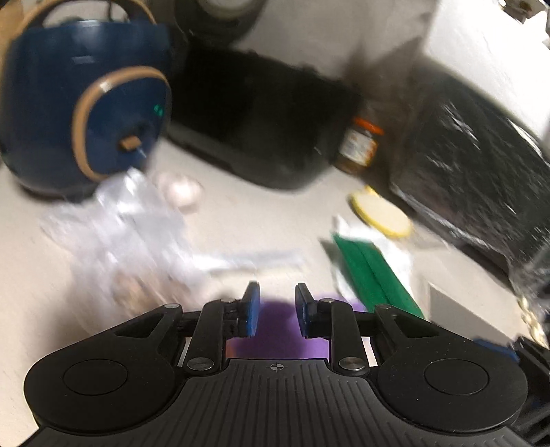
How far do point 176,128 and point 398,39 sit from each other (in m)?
0.67

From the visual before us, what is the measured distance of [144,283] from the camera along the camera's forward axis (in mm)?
157

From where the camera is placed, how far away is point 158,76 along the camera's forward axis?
0.19m

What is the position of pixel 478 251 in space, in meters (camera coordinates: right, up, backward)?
(0.415, -0.048, -0.408)

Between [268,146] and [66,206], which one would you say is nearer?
[66,206]

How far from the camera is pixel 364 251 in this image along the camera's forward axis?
0.26 meters

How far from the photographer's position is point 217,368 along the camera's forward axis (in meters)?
0.06

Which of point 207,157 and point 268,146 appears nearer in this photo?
point 268,146

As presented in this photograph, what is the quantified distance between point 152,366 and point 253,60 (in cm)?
30.7

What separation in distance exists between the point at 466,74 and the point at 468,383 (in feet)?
1.35

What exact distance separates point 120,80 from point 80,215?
138mm

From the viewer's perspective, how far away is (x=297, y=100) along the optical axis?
272 millimetres

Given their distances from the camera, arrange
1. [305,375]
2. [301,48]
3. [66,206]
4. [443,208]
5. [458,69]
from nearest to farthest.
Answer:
[305,375] → [66,206] → [458,69] → [443,208] → [301,48]

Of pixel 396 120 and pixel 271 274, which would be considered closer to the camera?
pixel 271 274

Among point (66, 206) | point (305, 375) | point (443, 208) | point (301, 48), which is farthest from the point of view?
point (301, 48)

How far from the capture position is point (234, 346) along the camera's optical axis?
0.552 feet

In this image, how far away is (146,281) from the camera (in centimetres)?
15.8

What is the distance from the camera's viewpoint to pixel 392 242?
1.157ft

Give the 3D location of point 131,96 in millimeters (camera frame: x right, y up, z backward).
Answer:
(-123, 112, -173)

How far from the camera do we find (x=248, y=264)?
0.23m

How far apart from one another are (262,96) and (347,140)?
9.76 inches

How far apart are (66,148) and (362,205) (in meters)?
0.38

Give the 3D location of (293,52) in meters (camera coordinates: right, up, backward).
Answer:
(0.041, 0.409, -0.499)
